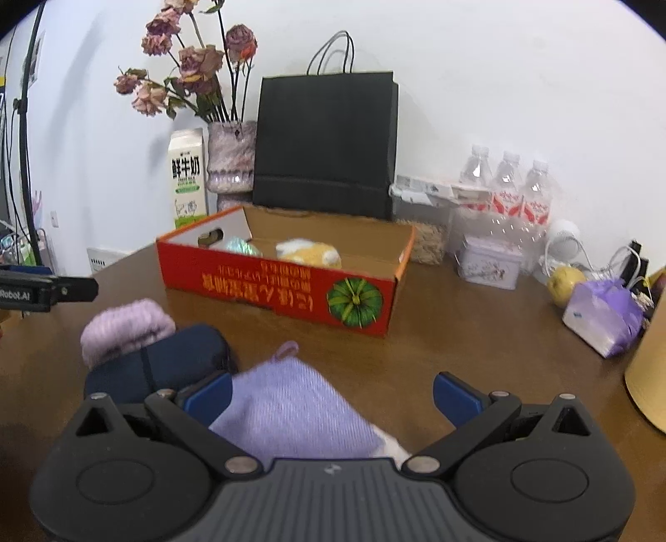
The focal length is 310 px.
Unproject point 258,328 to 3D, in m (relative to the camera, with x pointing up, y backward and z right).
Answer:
(-0.030, -0.333, -0.083)

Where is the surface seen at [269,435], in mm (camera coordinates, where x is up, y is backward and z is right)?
(-81, -173, -40)

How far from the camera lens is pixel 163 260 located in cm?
38.4

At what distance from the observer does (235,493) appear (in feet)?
0.151

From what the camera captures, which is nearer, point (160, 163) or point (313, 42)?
point (313, 42)

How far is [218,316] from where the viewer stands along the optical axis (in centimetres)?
34.9

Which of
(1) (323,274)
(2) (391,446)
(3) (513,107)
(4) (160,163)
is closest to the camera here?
(2) (391,446)

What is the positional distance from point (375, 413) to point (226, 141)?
53.8 cm

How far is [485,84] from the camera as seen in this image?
0.425m

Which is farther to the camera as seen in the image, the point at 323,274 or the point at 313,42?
the point at 313,42

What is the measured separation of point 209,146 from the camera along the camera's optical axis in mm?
534

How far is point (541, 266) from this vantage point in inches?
20.22

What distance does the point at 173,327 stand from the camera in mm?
281

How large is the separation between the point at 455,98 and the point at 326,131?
26.1cm

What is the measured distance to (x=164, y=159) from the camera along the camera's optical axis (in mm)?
716

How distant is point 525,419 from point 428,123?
58.4 cm

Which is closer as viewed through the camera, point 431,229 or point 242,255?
point 242,255

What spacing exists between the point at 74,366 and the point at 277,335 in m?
0.238

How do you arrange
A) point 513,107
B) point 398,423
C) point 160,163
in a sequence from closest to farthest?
point 398,423, point 513,107, point 160,163

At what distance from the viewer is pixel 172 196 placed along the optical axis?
1.797ft

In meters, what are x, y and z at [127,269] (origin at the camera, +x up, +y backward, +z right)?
(0.054, -0.456, -0.364)

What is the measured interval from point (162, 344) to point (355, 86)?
1.523 feet

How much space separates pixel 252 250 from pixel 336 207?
191mm
